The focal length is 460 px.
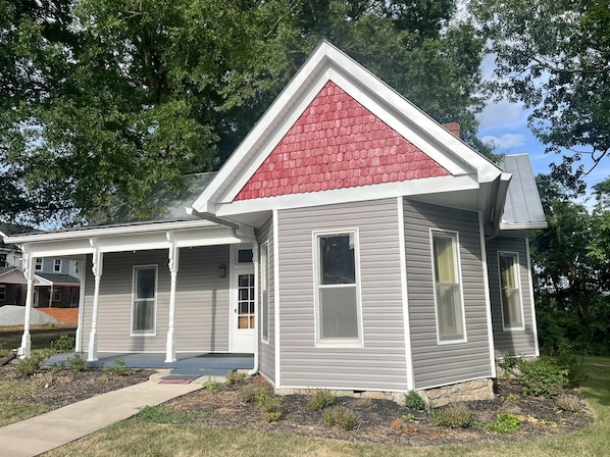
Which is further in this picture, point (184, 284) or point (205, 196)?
point (184, 284)

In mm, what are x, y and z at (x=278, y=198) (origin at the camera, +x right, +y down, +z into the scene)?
(-471, -544, 8332)

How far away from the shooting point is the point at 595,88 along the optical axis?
22594 millimetres

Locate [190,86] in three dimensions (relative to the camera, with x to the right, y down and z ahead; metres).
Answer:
(-4.83, -5.99, 19.40)

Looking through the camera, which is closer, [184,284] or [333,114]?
[333,114]

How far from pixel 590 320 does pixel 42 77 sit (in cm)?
2345

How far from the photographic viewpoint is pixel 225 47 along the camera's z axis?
17.2 metres

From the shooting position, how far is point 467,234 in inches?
333

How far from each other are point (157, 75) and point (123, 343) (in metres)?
12.2

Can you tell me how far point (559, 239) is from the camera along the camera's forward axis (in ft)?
66.5

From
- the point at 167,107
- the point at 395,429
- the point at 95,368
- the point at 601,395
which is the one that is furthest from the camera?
the point at 167,107

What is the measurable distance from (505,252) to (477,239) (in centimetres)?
390

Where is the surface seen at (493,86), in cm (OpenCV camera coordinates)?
(1001, -756, 2459)

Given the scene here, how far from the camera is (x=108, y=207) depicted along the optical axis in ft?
51.3

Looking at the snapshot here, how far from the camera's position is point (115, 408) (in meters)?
7.29

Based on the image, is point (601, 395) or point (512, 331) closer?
point (601, 395)

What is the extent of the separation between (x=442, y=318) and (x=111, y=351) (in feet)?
31.0

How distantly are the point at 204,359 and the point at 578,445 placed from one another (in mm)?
7602

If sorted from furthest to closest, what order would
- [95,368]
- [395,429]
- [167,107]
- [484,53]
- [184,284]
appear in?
[484,53], [167,107], [184,284], [95,368], [395,429]

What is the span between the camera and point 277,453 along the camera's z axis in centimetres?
522

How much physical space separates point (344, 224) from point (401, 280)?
1.34 metres

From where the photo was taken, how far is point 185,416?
6.77m

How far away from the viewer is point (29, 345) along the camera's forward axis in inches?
483
